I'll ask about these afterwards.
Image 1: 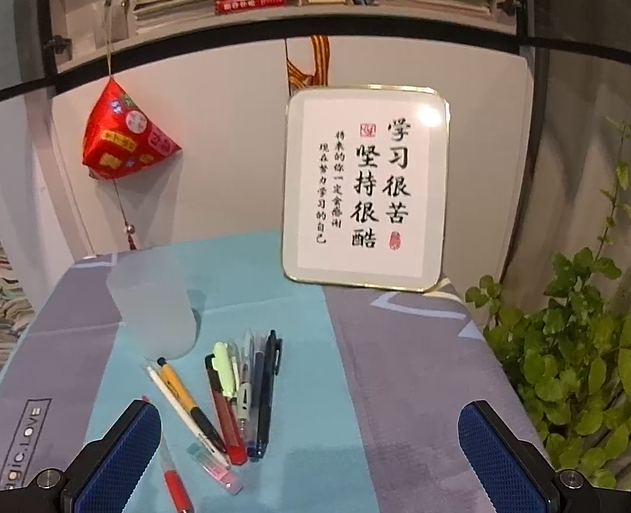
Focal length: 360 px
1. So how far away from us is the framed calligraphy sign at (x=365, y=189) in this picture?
407 millimeters.
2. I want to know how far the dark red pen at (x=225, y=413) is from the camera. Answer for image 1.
270 millimeters.
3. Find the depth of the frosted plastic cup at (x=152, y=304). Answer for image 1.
305 millimeters.
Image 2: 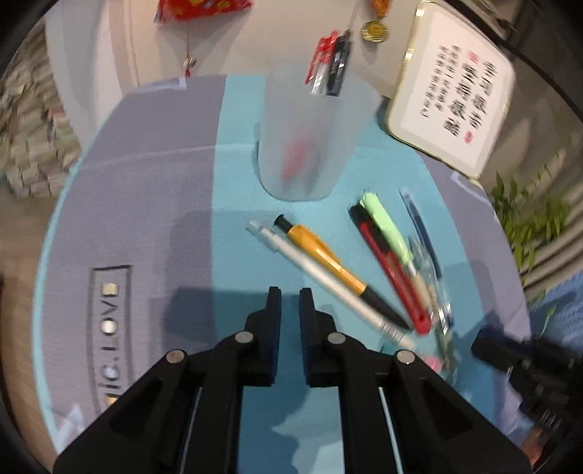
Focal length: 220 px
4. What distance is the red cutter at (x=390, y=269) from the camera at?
160 millimeters.
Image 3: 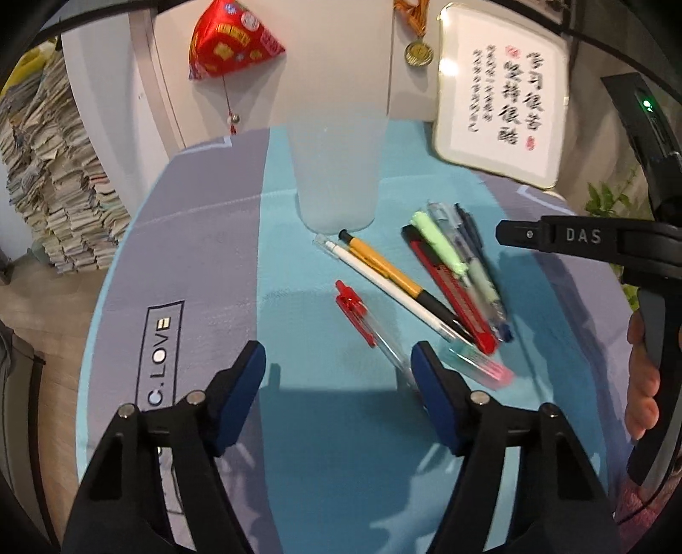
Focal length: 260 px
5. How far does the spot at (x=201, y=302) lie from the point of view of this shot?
180 millimeters.
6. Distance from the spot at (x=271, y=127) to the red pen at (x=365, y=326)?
355 millimeters.
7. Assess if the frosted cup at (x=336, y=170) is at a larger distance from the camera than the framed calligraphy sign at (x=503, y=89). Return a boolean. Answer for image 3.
False
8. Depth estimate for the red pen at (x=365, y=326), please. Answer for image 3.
169 millimeters.
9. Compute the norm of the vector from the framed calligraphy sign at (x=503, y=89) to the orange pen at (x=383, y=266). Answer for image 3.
293 millimeters.
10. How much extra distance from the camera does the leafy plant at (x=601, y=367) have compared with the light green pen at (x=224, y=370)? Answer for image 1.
118 millimeters.
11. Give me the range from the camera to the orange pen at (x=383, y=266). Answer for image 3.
190 millimeters.
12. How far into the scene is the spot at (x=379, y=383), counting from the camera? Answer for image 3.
148 millimeters.
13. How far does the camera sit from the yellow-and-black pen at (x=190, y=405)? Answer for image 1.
279 millimeters.
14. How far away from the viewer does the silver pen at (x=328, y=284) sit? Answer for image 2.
150 millimeters.
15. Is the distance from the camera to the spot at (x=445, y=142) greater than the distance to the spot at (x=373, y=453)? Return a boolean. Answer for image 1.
True
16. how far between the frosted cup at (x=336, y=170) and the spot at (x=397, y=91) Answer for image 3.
501 millimeters.
